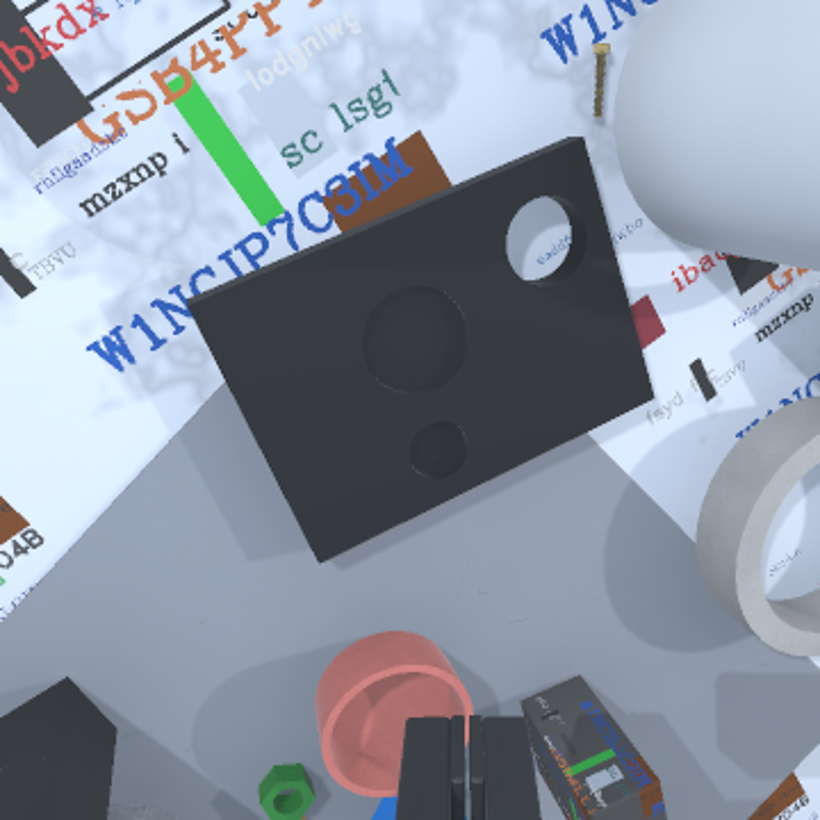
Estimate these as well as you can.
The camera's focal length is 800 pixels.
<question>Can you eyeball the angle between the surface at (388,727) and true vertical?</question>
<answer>90°</answer>
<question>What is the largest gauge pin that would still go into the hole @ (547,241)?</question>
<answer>2.6 centimeters</answer>
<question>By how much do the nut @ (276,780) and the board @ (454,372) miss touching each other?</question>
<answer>8.1 centimeters</answer>
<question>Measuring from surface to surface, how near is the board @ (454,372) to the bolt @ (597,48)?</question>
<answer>1.0 centimeters</answer>
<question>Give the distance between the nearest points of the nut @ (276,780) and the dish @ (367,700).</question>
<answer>1.2 centimeters</answer>
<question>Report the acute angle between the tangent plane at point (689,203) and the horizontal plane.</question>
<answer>90°</answer>
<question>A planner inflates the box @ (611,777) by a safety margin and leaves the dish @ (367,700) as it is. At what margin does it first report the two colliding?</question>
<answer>2.8 centimeters</answer>
